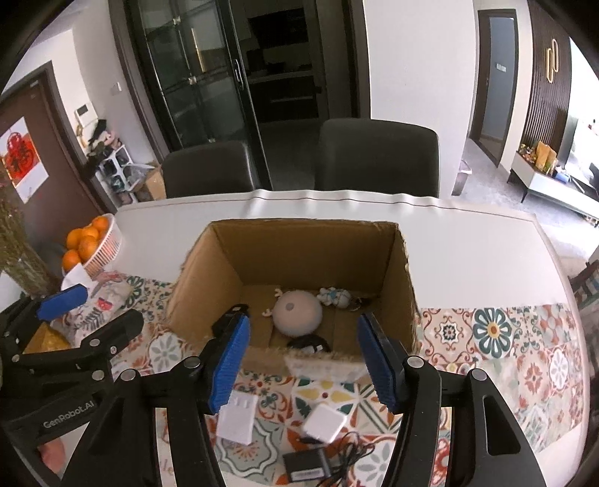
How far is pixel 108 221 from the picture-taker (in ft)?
1.796

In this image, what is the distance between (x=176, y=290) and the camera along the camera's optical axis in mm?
221

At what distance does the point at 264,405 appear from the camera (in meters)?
0.267

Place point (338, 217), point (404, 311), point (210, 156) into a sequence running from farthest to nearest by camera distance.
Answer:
point (210, 156) > point (338, 217) > point (404, 311)

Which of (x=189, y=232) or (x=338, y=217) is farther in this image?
(x=189, y=232)

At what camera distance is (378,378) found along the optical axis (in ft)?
0.266

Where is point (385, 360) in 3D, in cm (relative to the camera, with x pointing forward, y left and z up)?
(8.0, -3.2, -4.0)

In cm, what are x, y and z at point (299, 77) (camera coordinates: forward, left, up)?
(234.8, 4.5, 236.6)

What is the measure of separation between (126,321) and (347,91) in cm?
151.7

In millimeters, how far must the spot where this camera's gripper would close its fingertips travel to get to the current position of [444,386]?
84

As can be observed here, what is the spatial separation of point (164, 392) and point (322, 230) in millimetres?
226

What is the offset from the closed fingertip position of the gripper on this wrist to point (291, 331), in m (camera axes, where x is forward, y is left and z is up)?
(0.178, 0.017, -0.065)

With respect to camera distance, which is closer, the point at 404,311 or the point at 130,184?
the point at 404,311

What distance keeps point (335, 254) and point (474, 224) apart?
385 millimetres

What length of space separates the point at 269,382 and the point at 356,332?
14.3 cm

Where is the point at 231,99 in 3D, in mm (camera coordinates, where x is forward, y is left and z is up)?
(1187, 464, 1030)

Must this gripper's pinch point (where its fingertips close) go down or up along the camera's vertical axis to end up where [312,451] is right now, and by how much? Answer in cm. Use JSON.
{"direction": "down", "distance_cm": 18.9}

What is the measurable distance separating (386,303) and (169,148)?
6.306ft

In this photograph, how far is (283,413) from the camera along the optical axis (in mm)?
258

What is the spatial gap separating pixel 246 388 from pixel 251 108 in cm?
148.5

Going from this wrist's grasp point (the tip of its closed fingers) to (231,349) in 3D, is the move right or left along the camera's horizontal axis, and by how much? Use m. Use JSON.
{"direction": "left", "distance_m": 0.032}

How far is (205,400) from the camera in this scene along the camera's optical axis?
0.199 ft

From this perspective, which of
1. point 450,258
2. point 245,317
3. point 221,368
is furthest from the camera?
point 450,258

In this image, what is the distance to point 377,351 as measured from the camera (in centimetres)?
8.6

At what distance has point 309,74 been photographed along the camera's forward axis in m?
2.271

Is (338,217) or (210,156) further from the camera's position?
(210,156)

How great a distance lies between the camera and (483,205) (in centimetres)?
45.3
